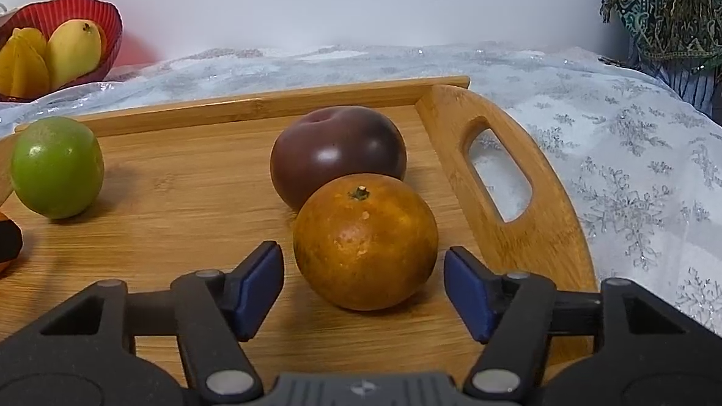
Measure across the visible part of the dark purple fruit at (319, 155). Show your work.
Physical span ≈ 6.5 cm
Edge pixels: (270, 171), (399, 132)
Span in the image = √((399 − 270)² + (171 − 132)²) = 135 px
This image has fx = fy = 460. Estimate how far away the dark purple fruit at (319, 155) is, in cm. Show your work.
Depth = focal length × physical span ÷ span in the image = 460 × 6.5 ÷ 135 = 22.1 cm
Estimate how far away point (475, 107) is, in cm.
26.4
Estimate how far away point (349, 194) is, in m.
0.160
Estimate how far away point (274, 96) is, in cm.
32.6
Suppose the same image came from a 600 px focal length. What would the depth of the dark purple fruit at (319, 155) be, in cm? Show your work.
Depth = focal length × physical span ÷ span in the image = 600 × 6.5 ÷ 135 = 28.9 cm
